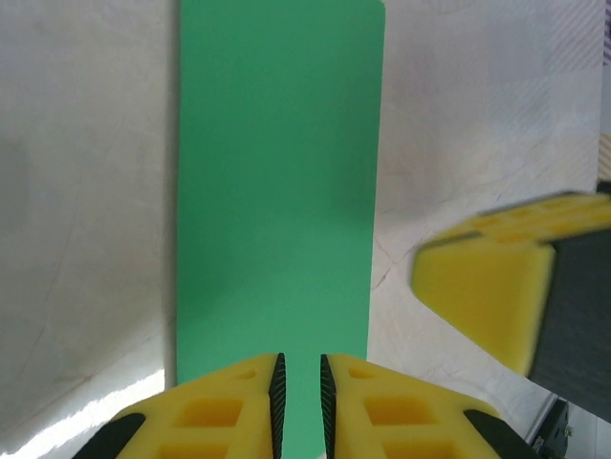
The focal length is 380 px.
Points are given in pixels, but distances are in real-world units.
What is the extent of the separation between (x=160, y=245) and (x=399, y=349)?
13.8cm

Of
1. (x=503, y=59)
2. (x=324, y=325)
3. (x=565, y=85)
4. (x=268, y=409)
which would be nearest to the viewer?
(x=268, y=409)

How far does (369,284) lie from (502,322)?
3.05 inches

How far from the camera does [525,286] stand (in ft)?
0.304

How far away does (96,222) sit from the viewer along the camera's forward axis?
0.305 feet

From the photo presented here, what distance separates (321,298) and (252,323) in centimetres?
3.3

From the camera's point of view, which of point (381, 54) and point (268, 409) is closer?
point (268, 409)

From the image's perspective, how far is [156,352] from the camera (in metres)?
0.106

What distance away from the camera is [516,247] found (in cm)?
9.6

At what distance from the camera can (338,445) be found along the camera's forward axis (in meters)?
0.067

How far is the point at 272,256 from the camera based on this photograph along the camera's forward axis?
13.2 centimetres

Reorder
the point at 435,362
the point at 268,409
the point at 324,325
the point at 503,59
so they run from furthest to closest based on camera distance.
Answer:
the point at 503,59 > the point at 435,362 > the point at 324,325 > the point at 268,409

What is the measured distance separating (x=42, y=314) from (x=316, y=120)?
0.105m

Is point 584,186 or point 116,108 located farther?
point 584,186

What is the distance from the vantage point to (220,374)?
2.99 inches

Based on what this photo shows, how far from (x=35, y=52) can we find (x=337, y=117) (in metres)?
0.098

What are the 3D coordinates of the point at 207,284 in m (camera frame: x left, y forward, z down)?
(0.030, 0.116, 0.017)

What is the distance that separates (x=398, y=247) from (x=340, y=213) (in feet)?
0.151

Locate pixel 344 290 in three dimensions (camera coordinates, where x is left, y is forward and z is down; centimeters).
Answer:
(-1.7, 16.0, 2.6)

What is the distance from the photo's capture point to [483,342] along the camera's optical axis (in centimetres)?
10.2

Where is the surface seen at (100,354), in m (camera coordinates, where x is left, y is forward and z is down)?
(0.053, 0.096, 0.033)

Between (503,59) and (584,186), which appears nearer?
(503,59)

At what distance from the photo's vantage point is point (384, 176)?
17.2cm
